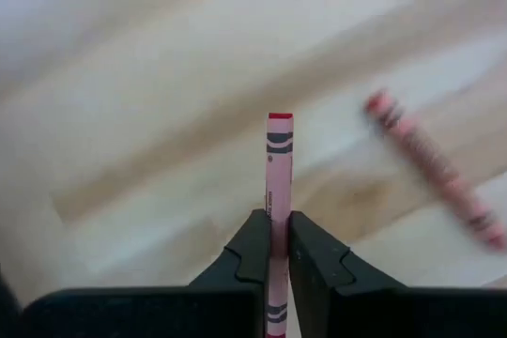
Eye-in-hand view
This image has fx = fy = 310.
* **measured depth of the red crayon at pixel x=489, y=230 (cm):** 13.5
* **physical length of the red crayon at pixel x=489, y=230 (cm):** 9.2
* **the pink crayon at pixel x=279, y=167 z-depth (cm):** 9.1
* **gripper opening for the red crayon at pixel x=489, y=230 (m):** 0.012
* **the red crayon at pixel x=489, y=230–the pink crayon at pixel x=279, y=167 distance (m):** 0.111
